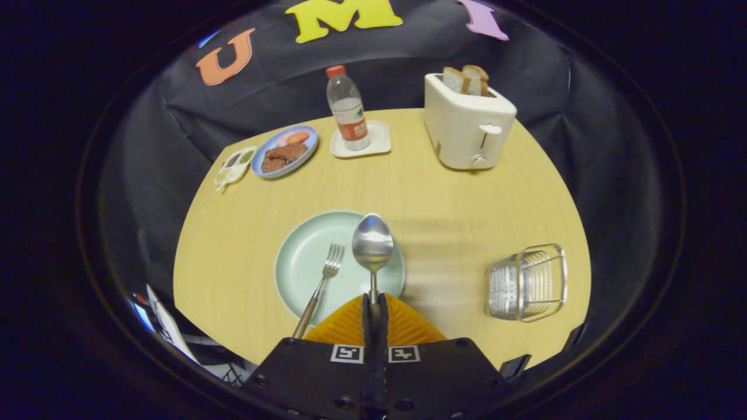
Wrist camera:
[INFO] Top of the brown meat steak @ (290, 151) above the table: 0.041 meters.
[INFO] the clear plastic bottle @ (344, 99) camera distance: 0.275 meters.
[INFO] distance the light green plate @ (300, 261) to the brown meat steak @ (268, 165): 0.299 meters.
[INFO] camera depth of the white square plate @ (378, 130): 0.440 meters.
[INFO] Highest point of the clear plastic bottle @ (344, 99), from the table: 0.211 meters.
